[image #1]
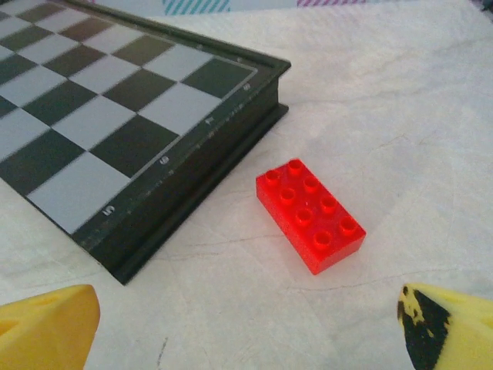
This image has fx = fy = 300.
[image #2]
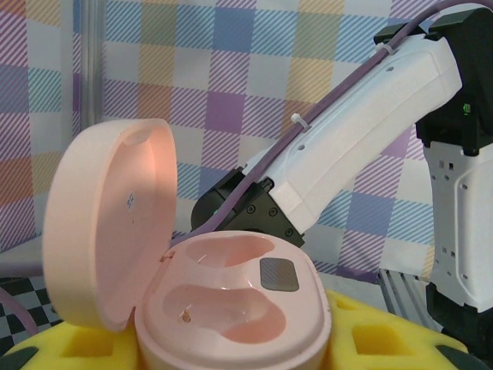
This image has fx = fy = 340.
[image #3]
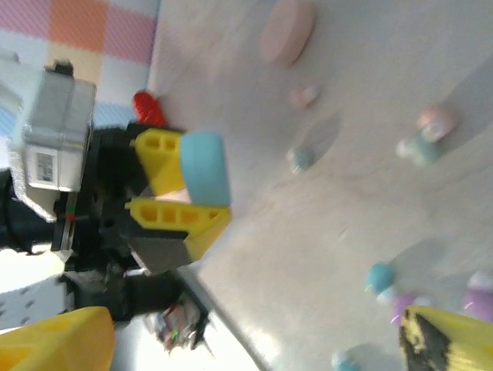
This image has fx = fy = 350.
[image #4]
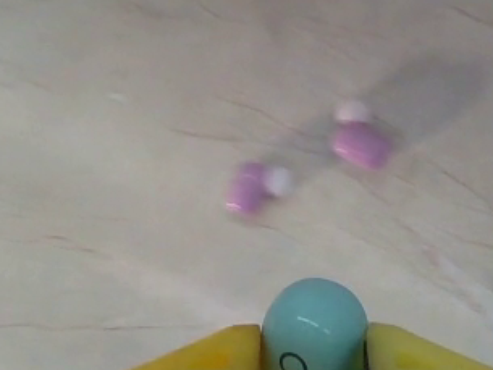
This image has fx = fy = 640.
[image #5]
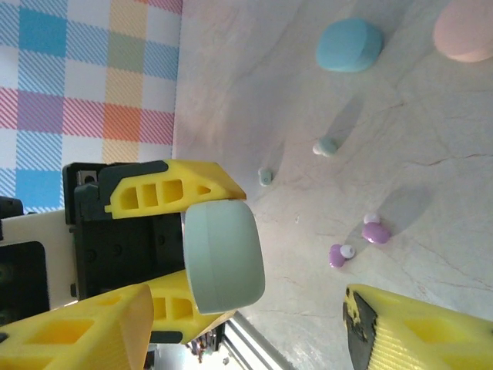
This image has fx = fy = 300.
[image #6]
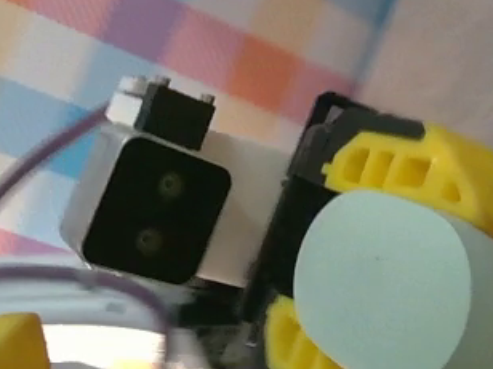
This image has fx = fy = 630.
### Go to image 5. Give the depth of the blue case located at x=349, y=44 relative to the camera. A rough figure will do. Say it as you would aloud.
twenty-five centimetres

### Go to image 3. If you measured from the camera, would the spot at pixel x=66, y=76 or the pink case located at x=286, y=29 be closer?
the spot at pixel x=66, y=76

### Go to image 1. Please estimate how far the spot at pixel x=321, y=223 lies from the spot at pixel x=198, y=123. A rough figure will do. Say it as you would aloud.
nine centimetres

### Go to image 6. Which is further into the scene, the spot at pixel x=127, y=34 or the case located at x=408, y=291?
the spot at pixel x=127, y=34

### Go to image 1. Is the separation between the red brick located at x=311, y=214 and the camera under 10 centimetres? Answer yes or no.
no

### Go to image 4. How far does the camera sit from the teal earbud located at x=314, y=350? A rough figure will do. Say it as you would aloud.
eight centimetres

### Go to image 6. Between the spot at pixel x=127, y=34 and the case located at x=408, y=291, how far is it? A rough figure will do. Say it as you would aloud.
seventy-two centimetres

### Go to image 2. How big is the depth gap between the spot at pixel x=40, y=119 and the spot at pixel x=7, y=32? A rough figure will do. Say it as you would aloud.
eleven centimetres

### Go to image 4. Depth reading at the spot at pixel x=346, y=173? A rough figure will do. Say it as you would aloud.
twenty-five centimetres

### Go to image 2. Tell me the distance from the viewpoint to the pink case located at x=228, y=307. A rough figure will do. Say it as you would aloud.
seven centimetres

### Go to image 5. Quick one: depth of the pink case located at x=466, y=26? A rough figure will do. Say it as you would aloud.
seventeen centimetres

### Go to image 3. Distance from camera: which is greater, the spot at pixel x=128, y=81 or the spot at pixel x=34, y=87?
the spot at pixel x=128, y=81

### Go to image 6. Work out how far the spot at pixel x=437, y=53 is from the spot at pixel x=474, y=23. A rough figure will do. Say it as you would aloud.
six centimetres

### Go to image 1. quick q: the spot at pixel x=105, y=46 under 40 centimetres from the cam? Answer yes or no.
yes

